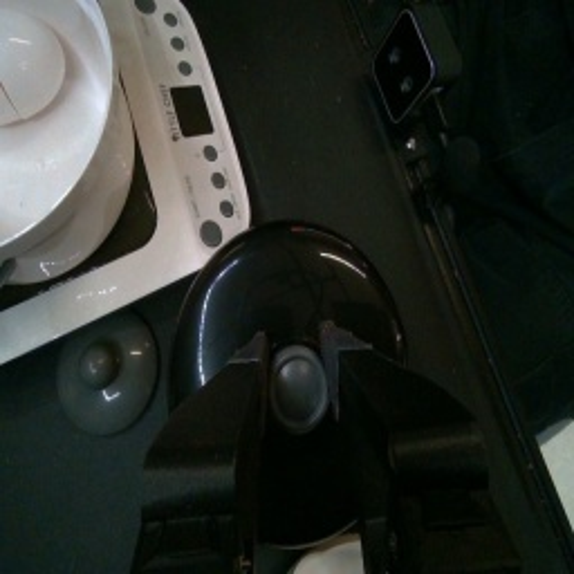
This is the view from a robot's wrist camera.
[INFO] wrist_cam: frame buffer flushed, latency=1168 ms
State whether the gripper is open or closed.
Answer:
Partly open, around the knob
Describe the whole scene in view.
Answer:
A dark gripper reaches over a dark surface toward the knob of a shiny black rounded lid. To the left are a white toy-like cooktop with grey buttons, white cookware on top of it, and a smaller grey lid beside it. A small black device with a camera-like face is mounted near the upper right.
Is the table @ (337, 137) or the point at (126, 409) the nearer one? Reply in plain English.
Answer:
That's the point at (126, 409).
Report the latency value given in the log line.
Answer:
1168 ms
